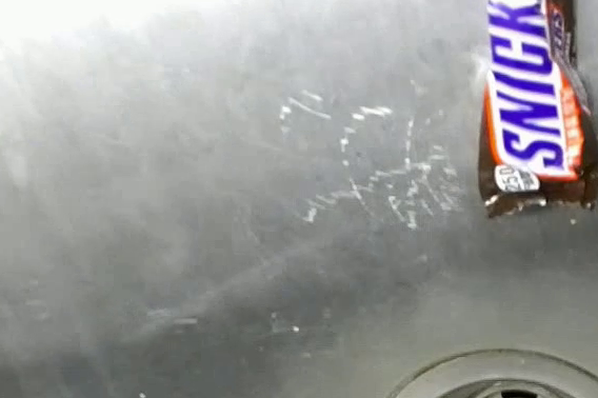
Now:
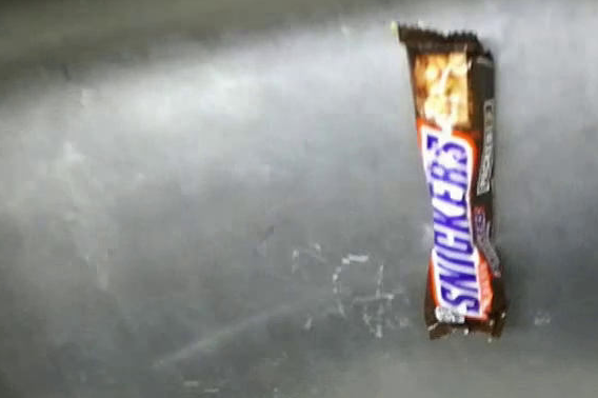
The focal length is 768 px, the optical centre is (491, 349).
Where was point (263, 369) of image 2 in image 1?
[254, 286]
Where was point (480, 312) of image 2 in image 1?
[565, 167]
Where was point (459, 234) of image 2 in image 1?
[530, 38]
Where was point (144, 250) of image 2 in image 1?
[70, 119]
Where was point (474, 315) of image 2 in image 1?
[555, 173]
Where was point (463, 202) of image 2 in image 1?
out of view
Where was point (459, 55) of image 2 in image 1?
out of view
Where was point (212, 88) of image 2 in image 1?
out of view
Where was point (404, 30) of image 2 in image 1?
out of view
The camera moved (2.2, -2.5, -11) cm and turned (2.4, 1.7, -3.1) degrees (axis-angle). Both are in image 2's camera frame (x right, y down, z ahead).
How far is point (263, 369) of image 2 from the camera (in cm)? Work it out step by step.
Match in image 1: (254, 286)
Lens distortion: small
With the camera's turn undone = (254, 286) rotated by (-2.4, -1.7, 3.1) degrees = (232, 304)
Shift in y = 304 − 369 = -65 px
Pixels from centre = 304 − 349 = -45 px
Depth = (focal length × move down − pixels from centre × move ahead) / shift = (768 × (-2.5) − (-45) × (-11)) / (-65) = (-1920 − 495) / (-65) = -2415 / (-65) = 37.2 cm
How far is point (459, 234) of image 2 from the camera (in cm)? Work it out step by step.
Match in image 1: (530, 38)
Lens distortion: small
With the camera's turn undone = (530, 38) rotated by (-2.4, -1.7, 3.1) degrees = (522, 77)
Shift in y = 77 − 234 = -157 px
Pixels from centre = 77 − 349 = -272 px
Depth = (focal length × move down − pixels from centre × move ahead) / shift = (768 × (-2.5) − (-272) × (-11)) / (-157) = (-1920 − 2992) / (-157) = -4912 / (-157) = 31.3 cm
